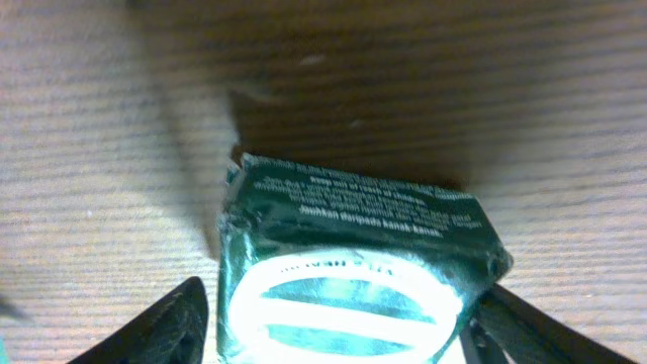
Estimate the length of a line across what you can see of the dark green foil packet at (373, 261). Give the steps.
Physical size: about 6.1 cm
Edges: (221, 258), (511, 265)
Size in the image = sqrt((511 - 221)^2 + (265 - 258)^2) = 290 px
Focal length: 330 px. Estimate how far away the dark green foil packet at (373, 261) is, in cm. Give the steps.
Distance from the camera = focal length * physical size / size in the image = 330 * 6.1 / 290 = 6.9 cm
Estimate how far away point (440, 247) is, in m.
0.066
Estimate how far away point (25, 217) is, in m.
0.099
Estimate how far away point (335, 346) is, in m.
0.077
